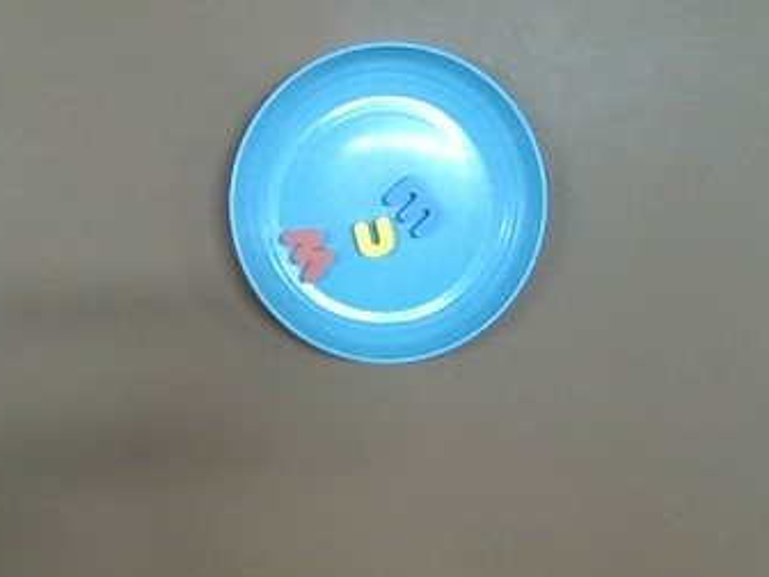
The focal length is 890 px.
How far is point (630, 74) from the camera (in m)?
0.56
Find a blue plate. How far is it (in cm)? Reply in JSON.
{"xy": [387, 204], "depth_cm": 56.7}
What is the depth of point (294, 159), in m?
0.56
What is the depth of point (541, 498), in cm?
61.8
